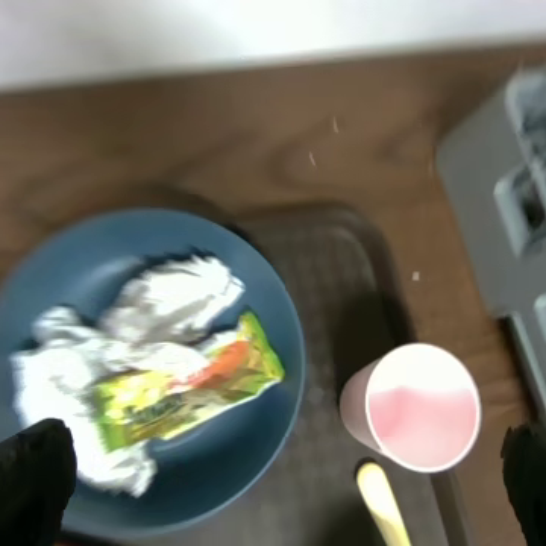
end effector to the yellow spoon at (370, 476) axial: 7 inches
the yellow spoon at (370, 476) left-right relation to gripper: Right
